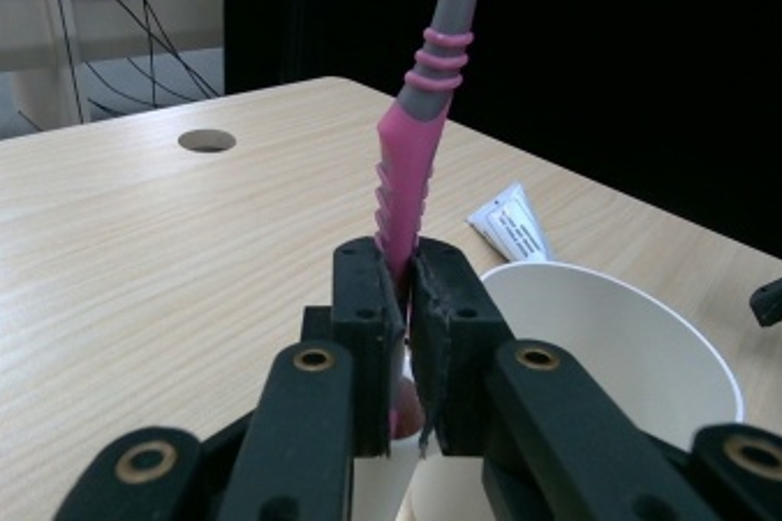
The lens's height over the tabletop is 194 millimetres.
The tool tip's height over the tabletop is 125 millimetres.
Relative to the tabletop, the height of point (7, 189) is 0 millimetres.
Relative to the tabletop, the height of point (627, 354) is 79 millimetres.
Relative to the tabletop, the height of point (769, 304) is 35 millimetres.
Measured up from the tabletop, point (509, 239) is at 21 millimetres.
